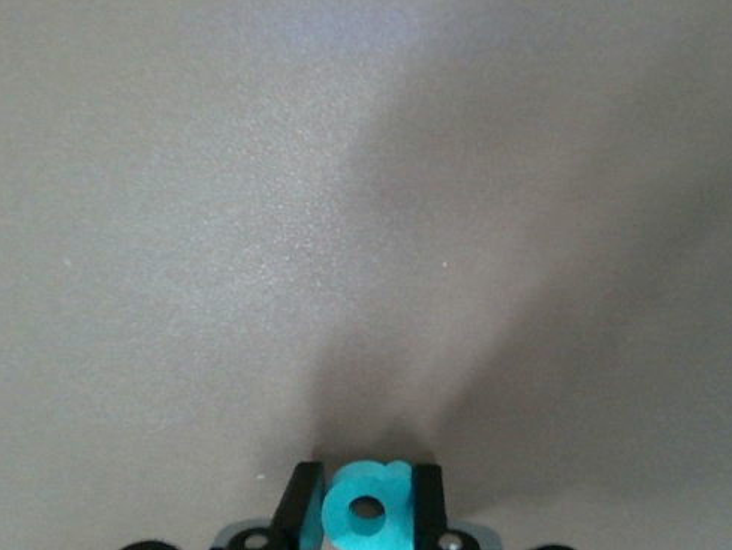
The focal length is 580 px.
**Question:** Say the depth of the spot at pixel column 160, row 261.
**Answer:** Approx. 0.160 metres.

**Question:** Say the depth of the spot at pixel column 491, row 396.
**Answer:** Approx. 0.150 metres.

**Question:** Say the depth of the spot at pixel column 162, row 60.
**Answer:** Approx. 0.151 metres.

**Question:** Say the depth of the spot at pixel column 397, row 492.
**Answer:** Approx. 0.144 metres.

